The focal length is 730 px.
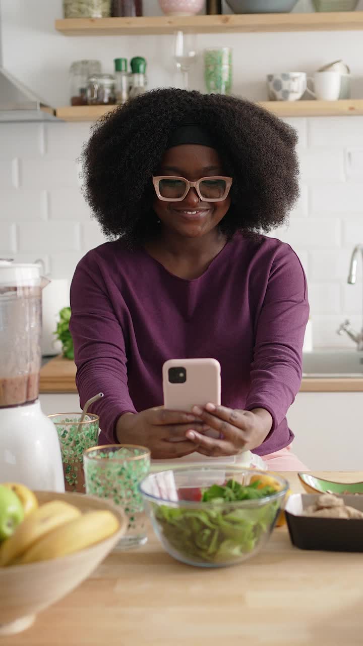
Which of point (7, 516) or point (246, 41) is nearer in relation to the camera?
point (7, 516)

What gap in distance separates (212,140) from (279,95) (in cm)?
117

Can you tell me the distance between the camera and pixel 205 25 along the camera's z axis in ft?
8.74

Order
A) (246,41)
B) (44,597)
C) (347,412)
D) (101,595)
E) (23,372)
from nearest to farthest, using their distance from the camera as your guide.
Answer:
(44,597) < (101,595) < (23,372) < (347,412) < (246,41)

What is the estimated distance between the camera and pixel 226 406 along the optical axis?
1.66m

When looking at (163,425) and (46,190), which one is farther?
(46,190)

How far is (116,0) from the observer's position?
107 inches

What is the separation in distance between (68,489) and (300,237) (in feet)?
6.54

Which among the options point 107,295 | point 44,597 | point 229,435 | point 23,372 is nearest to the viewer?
point 44,597

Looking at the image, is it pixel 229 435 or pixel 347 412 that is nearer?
pixel 229 435

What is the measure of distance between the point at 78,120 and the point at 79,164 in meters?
0.18

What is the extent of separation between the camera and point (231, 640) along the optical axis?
28.8 inches

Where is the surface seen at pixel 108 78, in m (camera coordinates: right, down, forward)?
(-0.27, -0.90, 2.70)

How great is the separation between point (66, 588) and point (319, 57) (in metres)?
2.55

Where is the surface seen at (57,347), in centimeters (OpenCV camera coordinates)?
(-48, 9, 282)

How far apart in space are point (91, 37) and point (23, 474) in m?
2.29

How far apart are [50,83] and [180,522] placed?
2375 mm

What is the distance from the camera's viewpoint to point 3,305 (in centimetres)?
102

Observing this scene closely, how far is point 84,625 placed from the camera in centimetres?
76

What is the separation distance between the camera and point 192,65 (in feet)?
9.30

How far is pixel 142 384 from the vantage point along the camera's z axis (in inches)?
66.0

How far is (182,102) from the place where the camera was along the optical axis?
5.46 feet

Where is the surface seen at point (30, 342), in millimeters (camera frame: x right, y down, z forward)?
(-214, 28, 1039)
